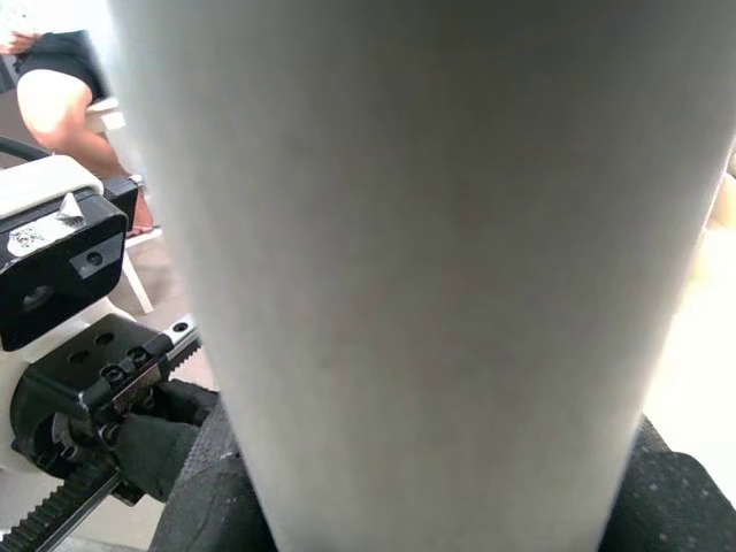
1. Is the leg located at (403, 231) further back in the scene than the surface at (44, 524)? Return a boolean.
false
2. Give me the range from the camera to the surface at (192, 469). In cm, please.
6.6 centimeters
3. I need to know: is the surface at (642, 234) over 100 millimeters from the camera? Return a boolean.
false
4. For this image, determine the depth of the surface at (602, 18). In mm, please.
35 millimeters
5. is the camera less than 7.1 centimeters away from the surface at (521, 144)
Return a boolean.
true
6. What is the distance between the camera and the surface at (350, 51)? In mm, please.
36 millimeters
